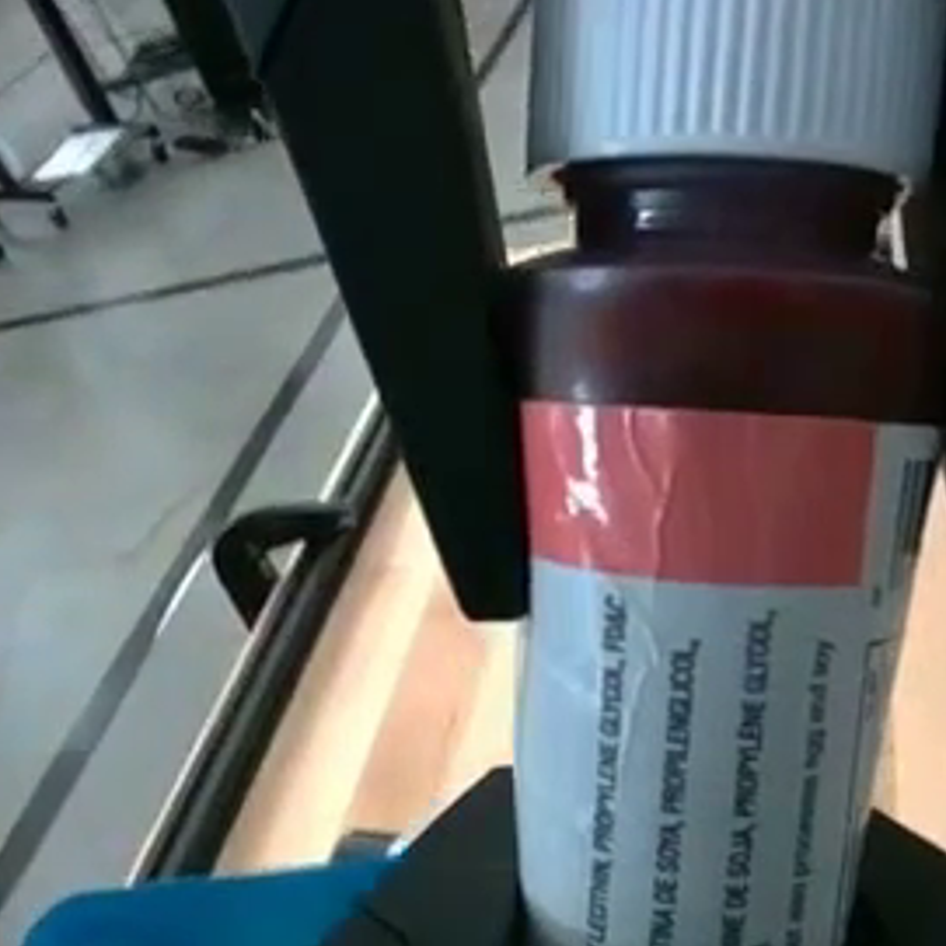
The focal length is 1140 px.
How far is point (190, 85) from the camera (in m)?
4.289
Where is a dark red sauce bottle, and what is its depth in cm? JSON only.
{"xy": [724, 668], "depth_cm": 6.5}
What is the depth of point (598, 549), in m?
0.066
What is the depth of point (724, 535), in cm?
6.3
